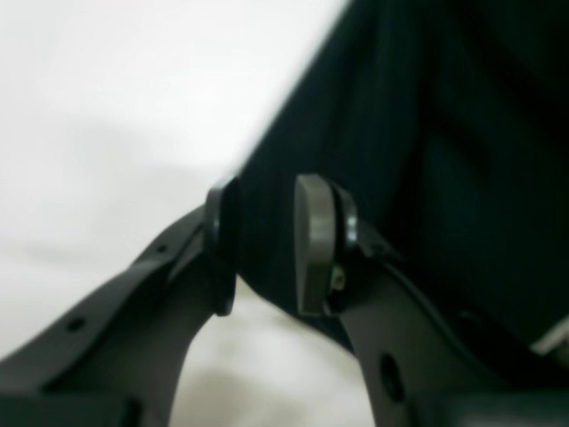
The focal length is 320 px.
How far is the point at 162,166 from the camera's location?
0.639 feet

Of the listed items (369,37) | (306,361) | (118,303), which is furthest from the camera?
(306,361)

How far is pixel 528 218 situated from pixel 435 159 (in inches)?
2.20

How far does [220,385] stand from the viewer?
0.238 metres

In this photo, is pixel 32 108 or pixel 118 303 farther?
pixel 32 108

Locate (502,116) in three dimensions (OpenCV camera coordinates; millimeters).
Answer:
(107, -48, 161)

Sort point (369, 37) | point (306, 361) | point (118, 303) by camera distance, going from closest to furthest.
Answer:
1. point (118, 303)
2. point (369, 37)
3. point (306, 361)

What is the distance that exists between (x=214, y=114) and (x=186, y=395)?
0.215m

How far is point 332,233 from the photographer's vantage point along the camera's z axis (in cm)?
8.6

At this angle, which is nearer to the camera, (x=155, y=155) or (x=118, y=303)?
(x=118, y=303)

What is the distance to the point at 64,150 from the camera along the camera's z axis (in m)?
0.208

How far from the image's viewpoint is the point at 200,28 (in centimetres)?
16.8

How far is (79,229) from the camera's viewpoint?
0.223 m

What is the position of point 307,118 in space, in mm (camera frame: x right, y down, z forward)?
(12, -51, 174)

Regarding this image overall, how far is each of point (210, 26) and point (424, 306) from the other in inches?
6.61

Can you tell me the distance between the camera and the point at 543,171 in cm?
16.2

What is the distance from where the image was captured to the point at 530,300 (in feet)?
0.587

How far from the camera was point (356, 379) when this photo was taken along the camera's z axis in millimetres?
211

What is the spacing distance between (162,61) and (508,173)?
0.633 ft

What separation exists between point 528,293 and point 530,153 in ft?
0.249

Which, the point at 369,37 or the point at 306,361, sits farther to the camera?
the point at 306,361

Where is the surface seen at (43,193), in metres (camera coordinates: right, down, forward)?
(-0.170, -0.014, 0.222)

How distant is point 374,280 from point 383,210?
0.367 ft
